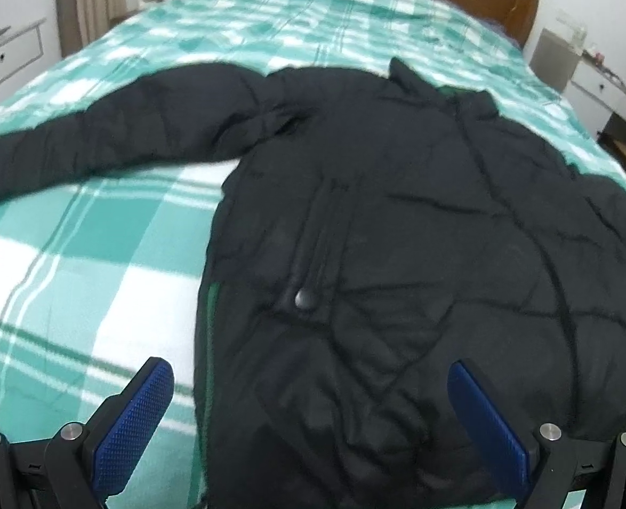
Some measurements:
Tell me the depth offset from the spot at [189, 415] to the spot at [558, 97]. 26.3 in.
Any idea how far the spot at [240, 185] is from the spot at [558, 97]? 47.7 in.
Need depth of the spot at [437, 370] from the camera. 5.8 in.
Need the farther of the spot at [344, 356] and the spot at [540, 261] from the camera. The spot at [540, 261].
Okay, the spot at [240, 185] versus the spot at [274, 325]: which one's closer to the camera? The spot at [274, 325].
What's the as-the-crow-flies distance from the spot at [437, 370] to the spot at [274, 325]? 3.4 in.
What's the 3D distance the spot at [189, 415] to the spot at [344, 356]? 3.6 in.
